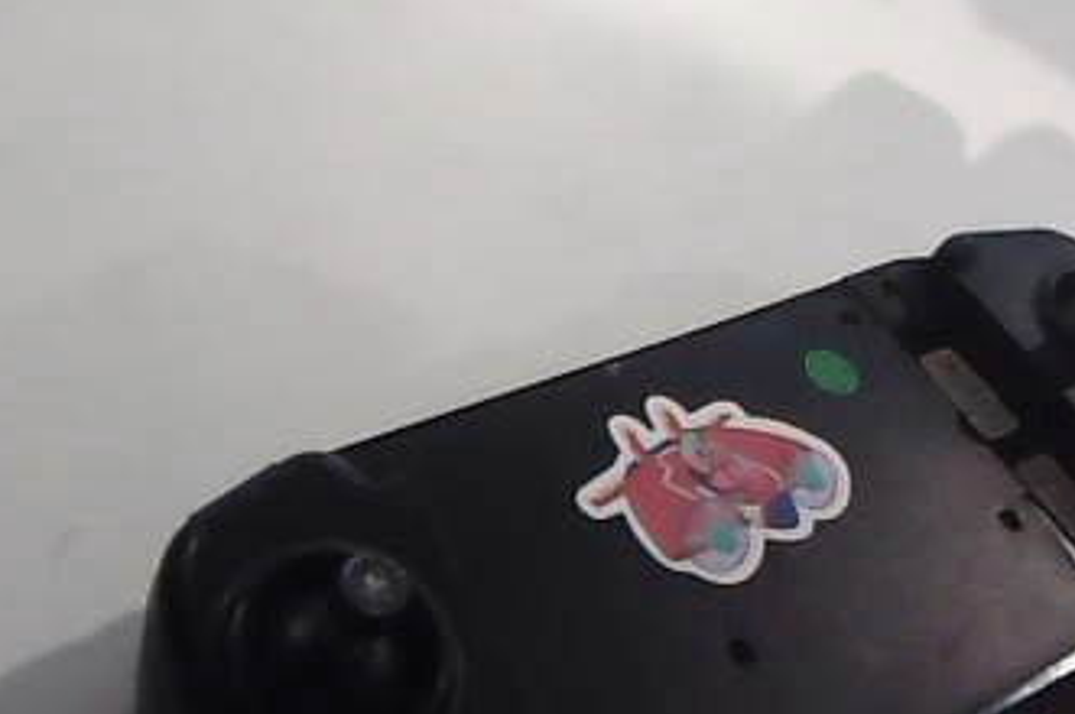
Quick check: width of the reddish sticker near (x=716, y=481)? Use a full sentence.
Side to side, the width of the reddish sticker near (x=716, y=481) is about 1.4 inches.

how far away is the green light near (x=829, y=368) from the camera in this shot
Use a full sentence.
The distance from the camera to the green light near (x=829, y=368) comes out to 10.7 inches.

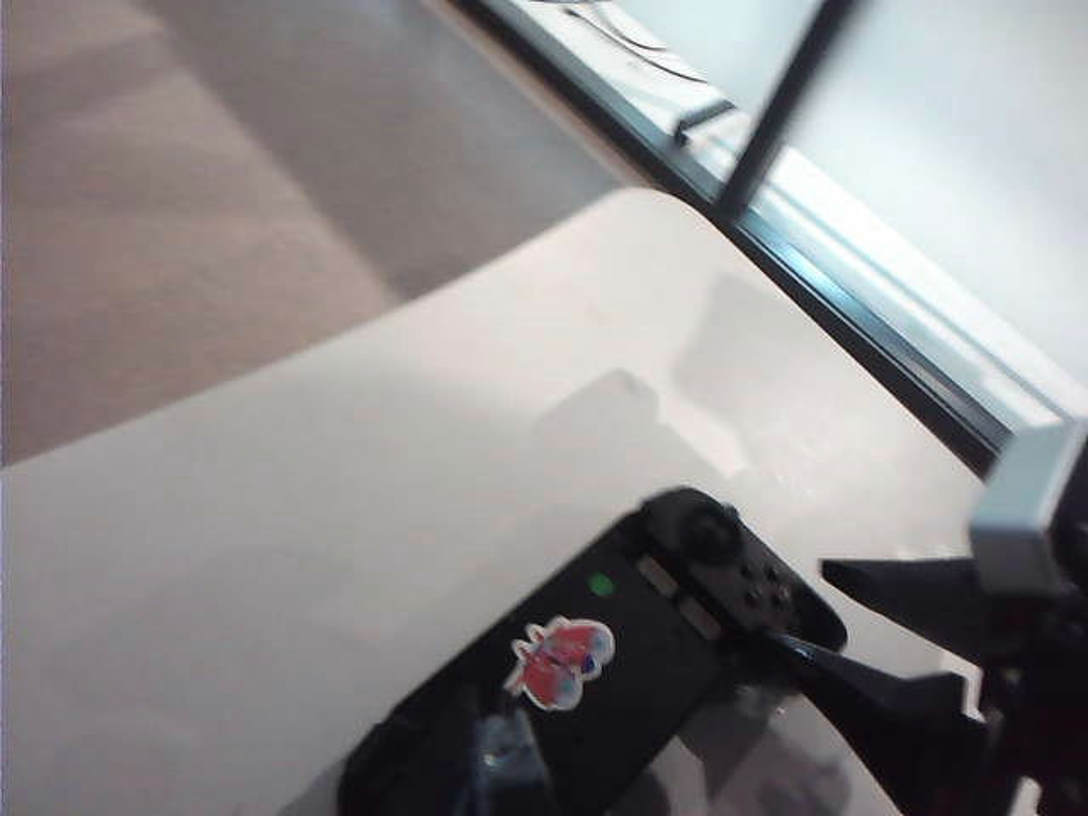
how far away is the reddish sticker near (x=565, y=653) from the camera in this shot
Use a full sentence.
The distance from the camera to the reddish sticker near (x=565, y=653) comes out to 12.5 inches.

